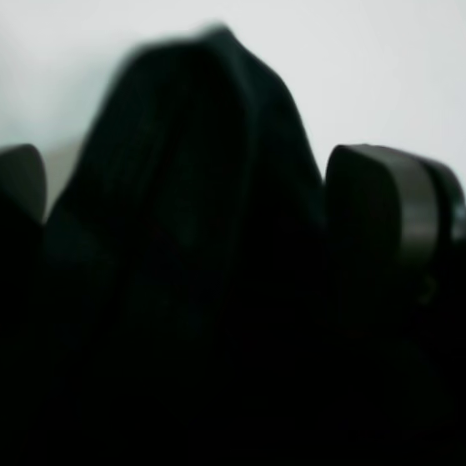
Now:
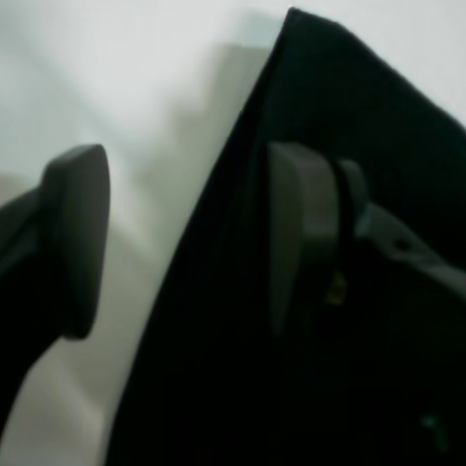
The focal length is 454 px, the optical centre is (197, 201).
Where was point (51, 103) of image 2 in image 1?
out of view
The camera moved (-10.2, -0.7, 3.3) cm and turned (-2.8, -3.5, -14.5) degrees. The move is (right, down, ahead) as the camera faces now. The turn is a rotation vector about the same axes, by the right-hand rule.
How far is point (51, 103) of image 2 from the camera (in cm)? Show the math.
Match in image 1: out of view, so can't triangulate
Estimated depth ≈ 16.2 cm
